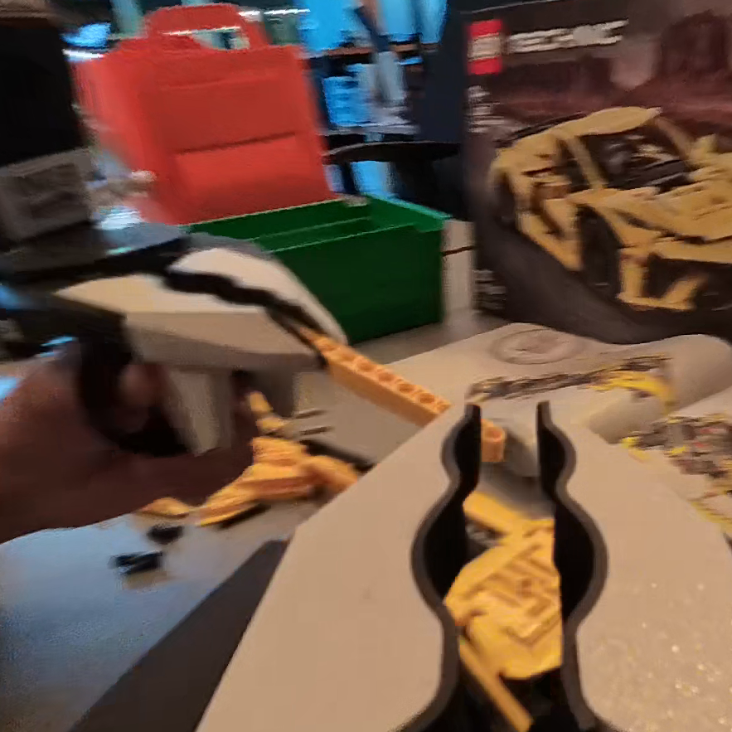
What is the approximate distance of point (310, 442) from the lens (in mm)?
492

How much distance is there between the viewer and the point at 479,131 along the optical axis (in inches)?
25.76

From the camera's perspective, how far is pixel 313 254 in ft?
2.112

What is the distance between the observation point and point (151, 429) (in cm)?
27.9

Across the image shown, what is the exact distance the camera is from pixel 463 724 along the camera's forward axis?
0.731ft

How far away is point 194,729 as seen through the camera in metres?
0.070

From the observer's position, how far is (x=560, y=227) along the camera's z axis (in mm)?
594

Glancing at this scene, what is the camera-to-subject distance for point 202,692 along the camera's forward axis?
2.92 inches

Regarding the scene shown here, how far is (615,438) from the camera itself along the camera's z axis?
0.402 metres
